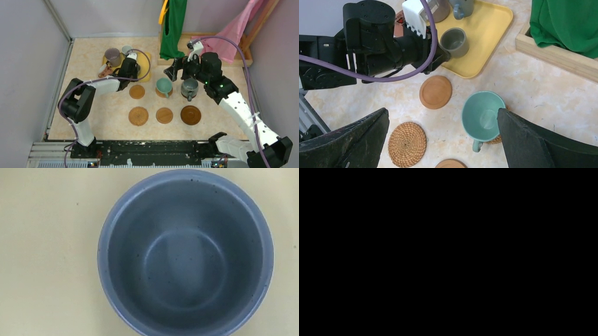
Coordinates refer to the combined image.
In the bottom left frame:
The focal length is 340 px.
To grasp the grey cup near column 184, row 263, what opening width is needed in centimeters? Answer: 6.7 centimetres
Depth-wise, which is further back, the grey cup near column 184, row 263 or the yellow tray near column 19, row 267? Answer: the yellow tray
